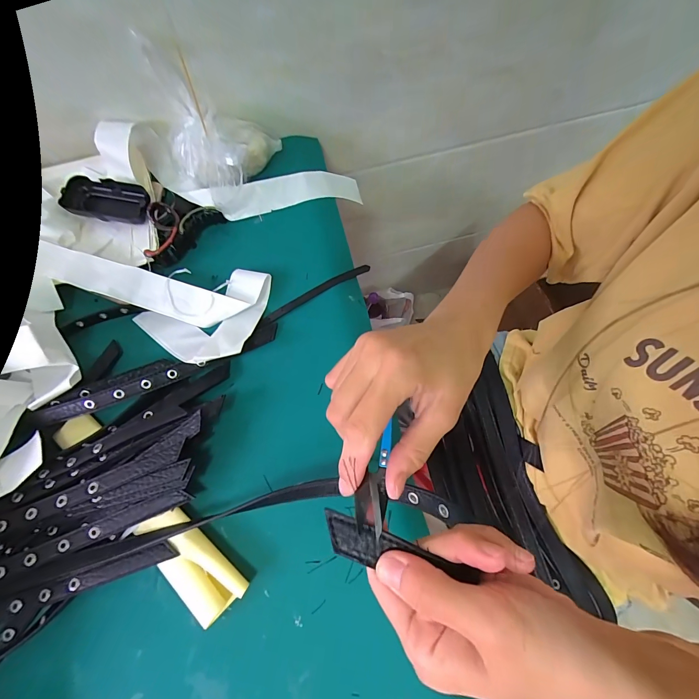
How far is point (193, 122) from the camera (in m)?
0.369
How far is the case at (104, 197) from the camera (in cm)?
44.6
